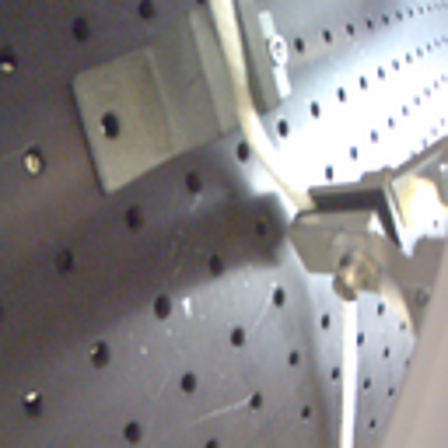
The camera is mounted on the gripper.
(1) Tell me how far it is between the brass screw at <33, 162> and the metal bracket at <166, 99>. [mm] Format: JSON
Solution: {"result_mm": 46}
